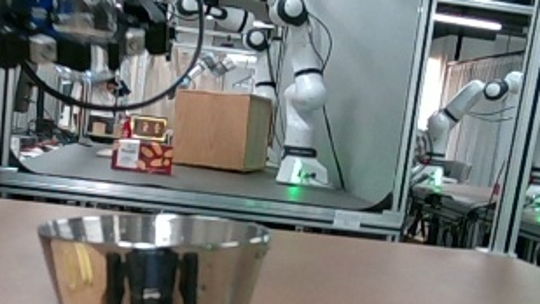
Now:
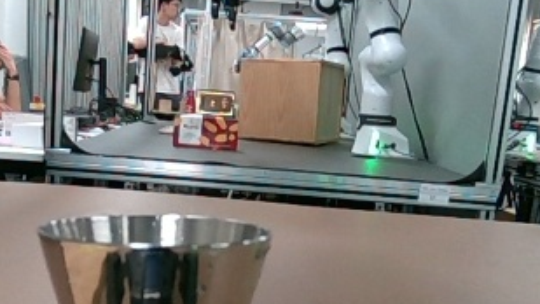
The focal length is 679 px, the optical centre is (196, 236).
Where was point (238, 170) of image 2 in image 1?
[173, 193]
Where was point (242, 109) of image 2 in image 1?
[175, 135]
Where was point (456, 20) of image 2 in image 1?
[371, 65]
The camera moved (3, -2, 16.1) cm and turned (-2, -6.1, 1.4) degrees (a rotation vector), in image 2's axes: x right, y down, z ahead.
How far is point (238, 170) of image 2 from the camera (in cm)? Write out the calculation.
Match in image 1: (173, 193)
Lens distortion: small
With the camera's turn undone = (173, 193) rotated by (2, 6.1, -1.4) degrees = (244, 169)
Disparity in x = 244 - 238 = 6 px, too small to triangulate
Depth by eye: about 178.8 cm
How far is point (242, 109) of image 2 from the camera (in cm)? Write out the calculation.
Match in image 1: (175, 135)
Lens distortion: small
With the camera's turn undone = (175, 135) rotated by (2, 6.1, -1.4) degrees = (245, 110)
Disparity in x = 245 - 242 = 3 px, too small to triangulate
Depth by eye: about 278.6 cm
